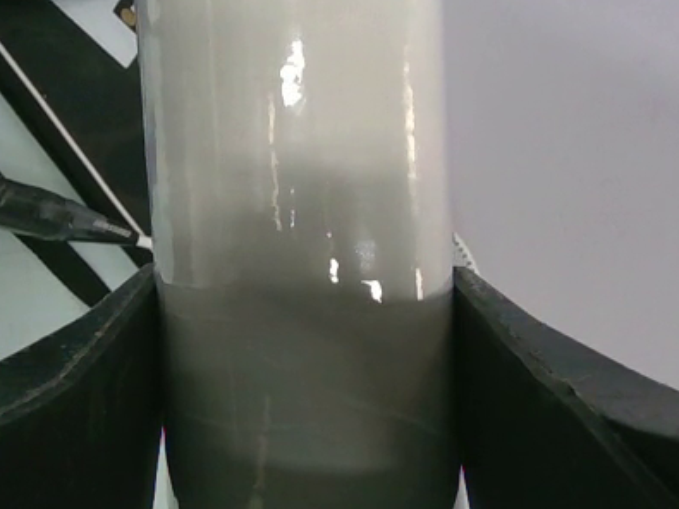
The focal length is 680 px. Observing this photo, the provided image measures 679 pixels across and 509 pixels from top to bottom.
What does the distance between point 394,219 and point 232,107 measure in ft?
0.105

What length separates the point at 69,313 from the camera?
384 millimetres

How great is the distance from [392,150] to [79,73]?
33.4 cm

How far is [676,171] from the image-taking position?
2.045 ft

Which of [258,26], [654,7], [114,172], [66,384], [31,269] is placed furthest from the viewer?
[654,7]

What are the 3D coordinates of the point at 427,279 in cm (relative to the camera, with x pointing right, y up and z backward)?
(1.5, -0.4, -11.7)

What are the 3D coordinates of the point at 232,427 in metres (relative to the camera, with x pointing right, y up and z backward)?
(-0.018, -0.028, -0.113)

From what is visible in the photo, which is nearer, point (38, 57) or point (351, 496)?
point (351, 496)

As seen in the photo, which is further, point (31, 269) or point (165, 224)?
point (31, 269)

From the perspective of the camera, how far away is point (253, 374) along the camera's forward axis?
0.111 meters

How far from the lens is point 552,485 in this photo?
79 millimetres

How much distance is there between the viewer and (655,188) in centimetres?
63.5

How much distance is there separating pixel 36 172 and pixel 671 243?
548 mm

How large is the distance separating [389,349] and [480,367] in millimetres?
15

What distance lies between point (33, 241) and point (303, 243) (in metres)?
0.308

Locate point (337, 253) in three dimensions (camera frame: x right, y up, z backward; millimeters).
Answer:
(0, 0, -108)

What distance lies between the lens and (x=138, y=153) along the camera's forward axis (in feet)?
1.368

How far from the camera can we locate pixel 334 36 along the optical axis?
104mm

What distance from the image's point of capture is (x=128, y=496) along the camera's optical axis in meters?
0.103

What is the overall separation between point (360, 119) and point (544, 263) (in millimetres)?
636

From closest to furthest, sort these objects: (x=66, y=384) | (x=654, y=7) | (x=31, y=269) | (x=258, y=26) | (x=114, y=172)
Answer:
(x=66, y=384)
(x=258, y=26)
(x=31, y=269)
(x=114, y=172)
(x=654, y=7)

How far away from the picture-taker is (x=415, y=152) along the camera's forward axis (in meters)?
0.113

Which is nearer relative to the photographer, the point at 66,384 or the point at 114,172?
the point at 66,384
